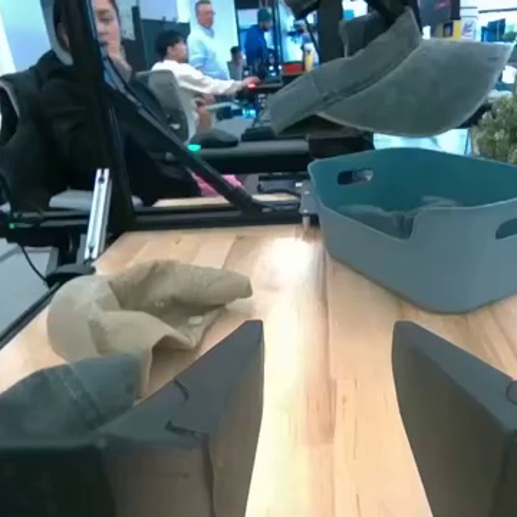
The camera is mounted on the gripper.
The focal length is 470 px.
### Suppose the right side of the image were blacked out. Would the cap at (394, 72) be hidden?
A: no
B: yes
B

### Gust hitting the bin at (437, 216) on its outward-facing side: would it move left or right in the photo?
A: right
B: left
B

